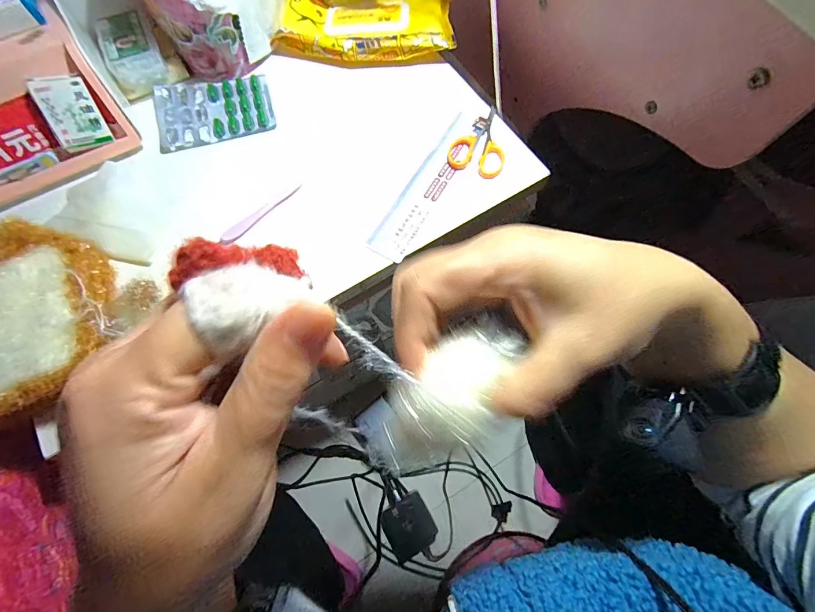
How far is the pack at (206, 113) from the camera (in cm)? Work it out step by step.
Opposite edges: (156, 122), (272, 104)
Physical size ≈ 12.6 cm
Size in pixels = √((272 − 156)² + (122 − 104)²) = 117 px
Focal length ≈ 380 px
Depth = focal length × physical size ÷ size in pixels = 380 × 12.6 ÷ 117 = 40.9 cm
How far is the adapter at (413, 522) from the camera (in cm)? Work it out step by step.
Opposite edges: (395, 501), (423, 552)
Physical size ≈ 10.4 cm
Size in pixels = √((423 − 395)² + (552 − 501)²) = 58 px
Depth = focal length × physical size ÷ size in pixels = 380 × 10.4 ÷ 58 = 68.1 cm
